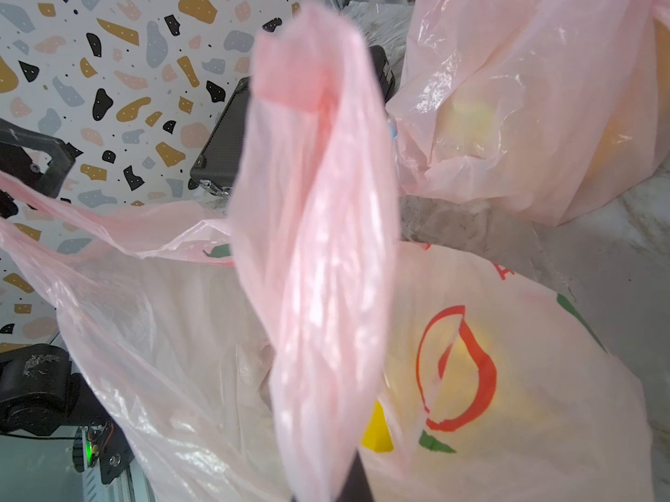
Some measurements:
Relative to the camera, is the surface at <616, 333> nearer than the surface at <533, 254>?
yes

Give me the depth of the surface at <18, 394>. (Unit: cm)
about 33.5 centimeters

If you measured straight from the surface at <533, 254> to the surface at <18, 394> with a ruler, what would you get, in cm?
about 54.5 centimeters

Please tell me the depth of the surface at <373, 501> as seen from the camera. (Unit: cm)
about 6.4 centimeters

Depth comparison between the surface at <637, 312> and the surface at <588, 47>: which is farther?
the surface at <637, 312>

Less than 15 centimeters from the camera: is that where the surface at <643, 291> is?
no

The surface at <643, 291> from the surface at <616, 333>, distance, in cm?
about 3.6 centimeters

